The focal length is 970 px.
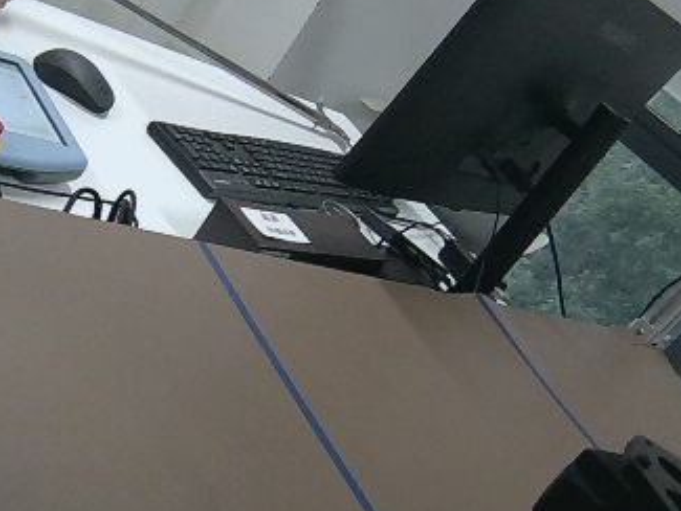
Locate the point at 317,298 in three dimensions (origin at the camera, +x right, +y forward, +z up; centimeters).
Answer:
(-2.1, 86.5, -3.8)

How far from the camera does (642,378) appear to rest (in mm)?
1249

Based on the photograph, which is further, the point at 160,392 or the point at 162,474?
the point at 160,392

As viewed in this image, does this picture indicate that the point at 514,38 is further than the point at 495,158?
No

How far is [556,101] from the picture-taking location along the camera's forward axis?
1.18 meters

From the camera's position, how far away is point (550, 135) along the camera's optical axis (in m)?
1.23

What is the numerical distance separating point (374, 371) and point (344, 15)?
1.78 m

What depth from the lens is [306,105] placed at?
1.69 metres

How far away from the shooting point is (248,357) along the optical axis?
71.3 cm

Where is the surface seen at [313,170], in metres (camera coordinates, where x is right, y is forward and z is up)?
(-0.040, 1.418, 0.122)

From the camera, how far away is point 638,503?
359mm

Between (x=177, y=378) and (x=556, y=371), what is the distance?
56.5 centimetres

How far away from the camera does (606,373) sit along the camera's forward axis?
1.18 metres

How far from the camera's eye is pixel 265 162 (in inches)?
52.24

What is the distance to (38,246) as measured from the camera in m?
0.66

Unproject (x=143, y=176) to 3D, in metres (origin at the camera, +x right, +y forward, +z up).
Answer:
(-0.225, 1.100, 0.091)

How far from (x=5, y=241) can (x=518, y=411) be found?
1.690 ft

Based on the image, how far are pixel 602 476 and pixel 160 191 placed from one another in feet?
2.65

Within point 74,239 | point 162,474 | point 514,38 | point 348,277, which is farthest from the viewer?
point 514,38

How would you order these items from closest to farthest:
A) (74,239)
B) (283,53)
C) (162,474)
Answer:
(162,474), (74,239), (283,53)

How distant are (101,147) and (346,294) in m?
0.37

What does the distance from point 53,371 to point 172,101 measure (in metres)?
0.85

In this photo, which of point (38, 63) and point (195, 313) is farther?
point (38, 63)
